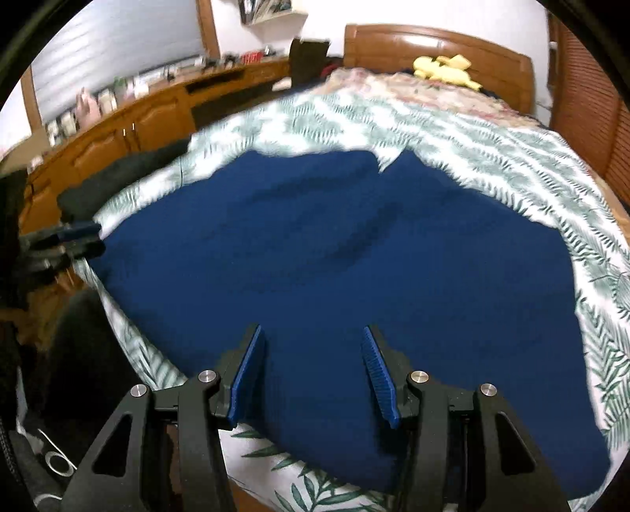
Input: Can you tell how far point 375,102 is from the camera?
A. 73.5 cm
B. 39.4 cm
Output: A. 73.5 cm
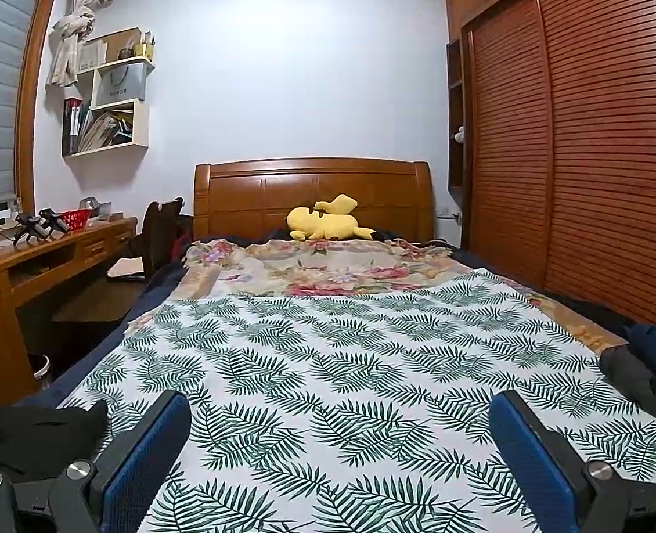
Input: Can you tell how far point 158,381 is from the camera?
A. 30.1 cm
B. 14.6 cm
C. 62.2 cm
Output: C. 62.2 cm
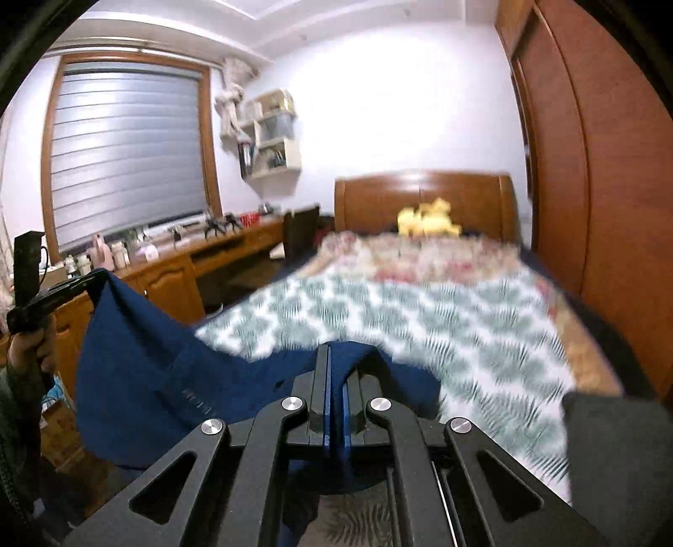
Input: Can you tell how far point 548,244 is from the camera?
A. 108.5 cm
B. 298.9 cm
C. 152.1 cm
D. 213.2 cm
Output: A. 108.5 cm
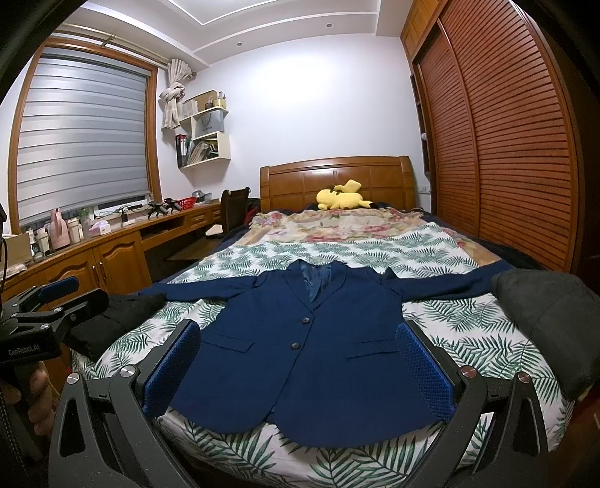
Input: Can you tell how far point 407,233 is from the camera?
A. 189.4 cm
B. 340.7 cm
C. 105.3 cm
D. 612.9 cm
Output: C. 105.3 cm
